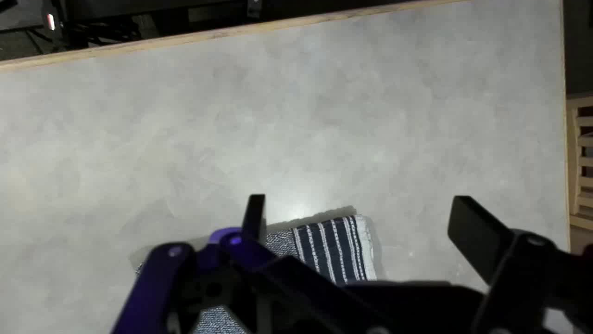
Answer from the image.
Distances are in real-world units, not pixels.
Input: What's the spatial distance between the spot at pixel (375, 99) and the spot at pixel (324, 51)?
Output: approx 0.107 m
Input: What's the spatial distance between the spot at pixel (141, 41) and the spot at pixel (69, 314)?
Output: approx 0.368 m
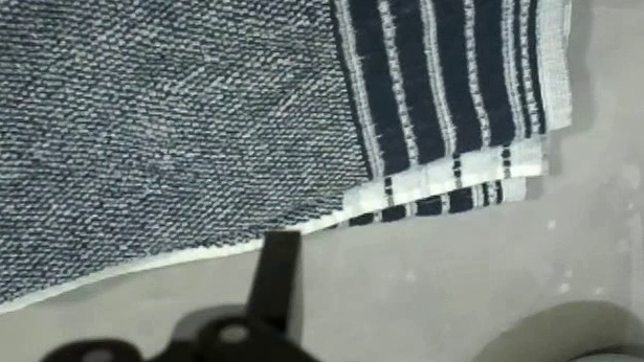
Input: What's the spatial distance between the spot at pixel (228, 187) and the spot at pixel (39, 188)?
Output: approx 0.082 m
Input: What's the spatial distance between the spot at pixel (312, 170) and the spot at pixel (524, 356)?
Output: approx 0.239 m
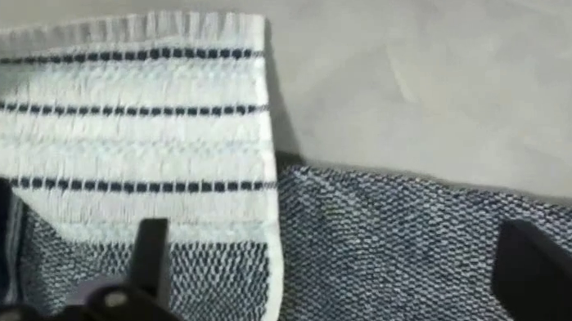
Input: What's the spatial distance between the spot at pixel (347, 298) and the spot at pixel (509, 270)?
Output: approx 0.164 m
Input: What's the spatial distance between the spot at pixel (190, 284) and the spot at pixel (239, 206)?
Output: approx 0.043 m
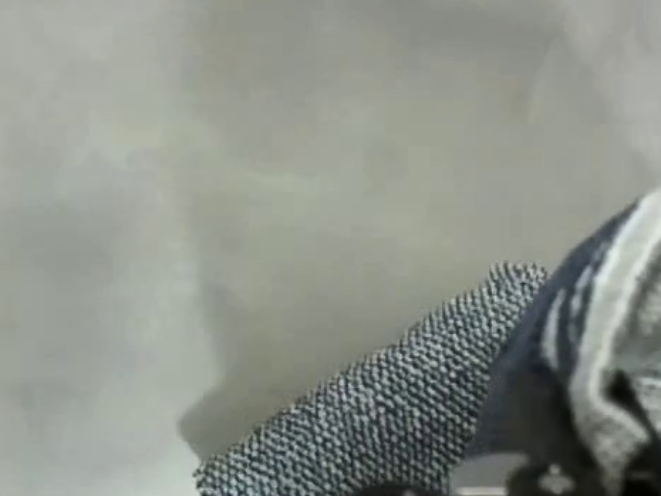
Input: What's the spatial distance between the spot at pixel (67, 276) and the spot at pixel (293, 83)?
Output: approx 0.105 m
Input: What's the spatial distance between the spot at pixel (128, 356) and the spot at pixel (167, 229)?
Output: approx 0.047 m
